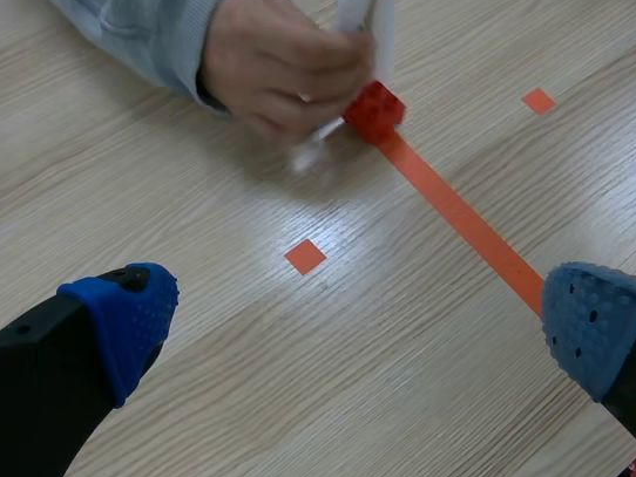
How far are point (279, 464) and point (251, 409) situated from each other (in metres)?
0.035

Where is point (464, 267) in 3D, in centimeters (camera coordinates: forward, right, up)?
(29.6, 9.4, -1.9)

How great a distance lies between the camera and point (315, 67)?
0.267 meters

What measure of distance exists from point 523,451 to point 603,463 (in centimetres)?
4.3

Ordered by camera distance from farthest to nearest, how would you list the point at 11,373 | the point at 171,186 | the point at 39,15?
the point at 39,15 → the point at 171,186 → the point at 11,373

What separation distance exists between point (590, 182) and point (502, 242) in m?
0.082

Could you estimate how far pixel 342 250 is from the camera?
306mm

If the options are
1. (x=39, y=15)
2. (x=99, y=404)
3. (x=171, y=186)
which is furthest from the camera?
(x=39, y=15)

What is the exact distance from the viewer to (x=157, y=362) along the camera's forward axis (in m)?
0.280

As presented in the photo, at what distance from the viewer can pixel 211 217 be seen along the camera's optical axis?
1.060 ft

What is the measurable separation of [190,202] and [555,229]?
0.251m

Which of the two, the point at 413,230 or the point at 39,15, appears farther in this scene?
the point at 39,15

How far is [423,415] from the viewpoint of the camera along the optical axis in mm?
258

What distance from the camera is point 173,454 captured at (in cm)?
25.7

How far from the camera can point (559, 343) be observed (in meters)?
0.100

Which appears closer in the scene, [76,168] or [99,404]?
[99,404]

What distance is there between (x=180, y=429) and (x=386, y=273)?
0.514ft

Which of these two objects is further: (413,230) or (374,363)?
(413,230)

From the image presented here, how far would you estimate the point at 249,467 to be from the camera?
9.91 inches

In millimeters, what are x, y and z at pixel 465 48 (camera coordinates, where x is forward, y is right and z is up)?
(380, 120, 154)

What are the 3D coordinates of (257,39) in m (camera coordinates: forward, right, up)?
(0.270, -0.034, 0.114)

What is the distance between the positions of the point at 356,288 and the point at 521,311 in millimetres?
104

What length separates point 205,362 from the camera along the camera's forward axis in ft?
0.914
